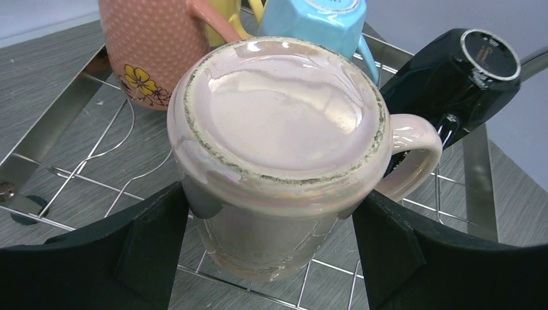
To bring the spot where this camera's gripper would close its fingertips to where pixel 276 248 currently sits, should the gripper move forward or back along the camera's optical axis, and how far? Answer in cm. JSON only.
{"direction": "back", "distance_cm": 3.8}

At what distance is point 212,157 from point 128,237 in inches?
1.40

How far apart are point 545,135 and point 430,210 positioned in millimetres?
211

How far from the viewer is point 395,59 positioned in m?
0.336

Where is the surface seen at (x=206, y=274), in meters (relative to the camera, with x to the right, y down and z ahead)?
(-0.056, 0.098, 0.231)

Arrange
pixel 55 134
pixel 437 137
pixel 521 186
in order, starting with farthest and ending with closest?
pixel 521 186 > pixel 55 134 > pixel 437 137

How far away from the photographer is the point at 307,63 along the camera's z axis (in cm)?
11.2

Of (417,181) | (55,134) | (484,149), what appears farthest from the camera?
(484,149)

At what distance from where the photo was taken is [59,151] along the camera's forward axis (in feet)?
0.837

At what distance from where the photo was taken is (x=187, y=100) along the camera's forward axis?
9.5cm

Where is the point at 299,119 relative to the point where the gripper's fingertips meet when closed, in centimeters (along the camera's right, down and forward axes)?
(1.1, -3.1, -5.1)

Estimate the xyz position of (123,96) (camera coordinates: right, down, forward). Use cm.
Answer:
(-15.9, -6.4, 29.4)

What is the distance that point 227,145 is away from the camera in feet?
0.293

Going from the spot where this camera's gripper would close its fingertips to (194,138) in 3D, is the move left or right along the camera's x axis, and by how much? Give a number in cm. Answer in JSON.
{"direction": "left", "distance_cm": 2.3}

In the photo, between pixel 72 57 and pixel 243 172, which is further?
pixel 72 57

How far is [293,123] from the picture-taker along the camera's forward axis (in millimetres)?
97

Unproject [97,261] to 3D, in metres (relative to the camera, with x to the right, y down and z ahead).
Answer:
(-0.045, 0.027, 0.071)

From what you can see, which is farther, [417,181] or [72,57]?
[72,57]

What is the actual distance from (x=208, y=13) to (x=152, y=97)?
0.273 feet

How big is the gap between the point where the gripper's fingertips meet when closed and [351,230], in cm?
17.2

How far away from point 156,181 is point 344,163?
0.221 m

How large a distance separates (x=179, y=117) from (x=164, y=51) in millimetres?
123

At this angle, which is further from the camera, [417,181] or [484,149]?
[484,149]

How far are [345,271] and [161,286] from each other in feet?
0.657

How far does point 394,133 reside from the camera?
0.124m

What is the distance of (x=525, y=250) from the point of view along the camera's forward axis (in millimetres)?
46

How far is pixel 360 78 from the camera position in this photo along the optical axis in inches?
4.35
